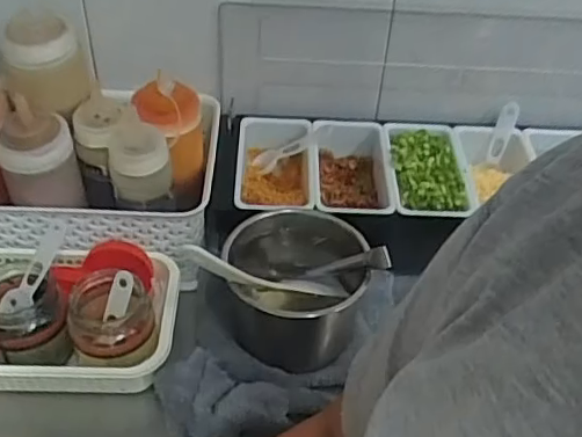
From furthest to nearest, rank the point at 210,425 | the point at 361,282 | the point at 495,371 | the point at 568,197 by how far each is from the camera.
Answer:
1. the point at 361,282
2. the point at 210,425
3. the point at 568,197
4. the point at 495,371

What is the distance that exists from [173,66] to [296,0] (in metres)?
0.19

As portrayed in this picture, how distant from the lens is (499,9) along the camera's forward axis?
633 millimetres

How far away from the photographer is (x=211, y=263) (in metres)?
0.49

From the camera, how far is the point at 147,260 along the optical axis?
1.938ft

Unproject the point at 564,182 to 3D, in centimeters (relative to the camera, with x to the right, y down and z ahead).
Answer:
(10.4, -1.4, 25.3)

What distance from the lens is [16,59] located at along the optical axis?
555mm

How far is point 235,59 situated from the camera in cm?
73.2

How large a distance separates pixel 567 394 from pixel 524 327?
3.0 cm

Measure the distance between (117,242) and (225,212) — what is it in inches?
3.93

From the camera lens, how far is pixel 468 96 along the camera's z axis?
2.302ft

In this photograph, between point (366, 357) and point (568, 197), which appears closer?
point (568, 197)

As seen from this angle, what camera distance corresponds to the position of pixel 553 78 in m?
0.69

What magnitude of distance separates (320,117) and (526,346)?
0.52 metres

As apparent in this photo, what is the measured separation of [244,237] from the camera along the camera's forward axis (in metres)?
0.58

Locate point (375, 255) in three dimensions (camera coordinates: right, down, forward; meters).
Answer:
(0.067, 0.030, 0.532)

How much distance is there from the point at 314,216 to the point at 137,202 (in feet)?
0.51

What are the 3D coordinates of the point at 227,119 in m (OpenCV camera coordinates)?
(-0.068, -0.105, 0.704)

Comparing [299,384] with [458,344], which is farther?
[299,384]

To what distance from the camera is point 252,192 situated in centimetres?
62.7

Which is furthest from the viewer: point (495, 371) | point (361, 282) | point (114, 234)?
point (114, 234)

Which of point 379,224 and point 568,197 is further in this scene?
point 379,224

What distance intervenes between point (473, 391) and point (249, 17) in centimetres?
50.4
